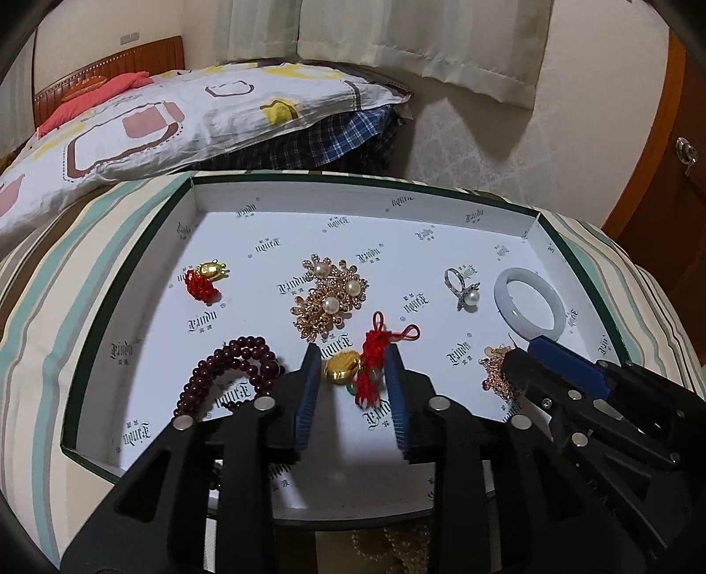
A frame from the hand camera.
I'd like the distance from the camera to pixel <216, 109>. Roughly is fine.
16 inches.

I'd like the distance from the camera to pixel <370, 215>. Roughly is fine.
9 inches.

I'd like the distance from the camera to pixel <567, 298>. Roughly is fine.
7 inches.

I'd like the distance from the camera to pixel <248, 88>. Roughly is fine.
19 inches.

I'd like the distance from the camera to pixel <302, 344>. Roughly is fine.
5 inches.

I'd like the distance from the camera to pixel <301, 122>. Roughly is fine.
20 inches.

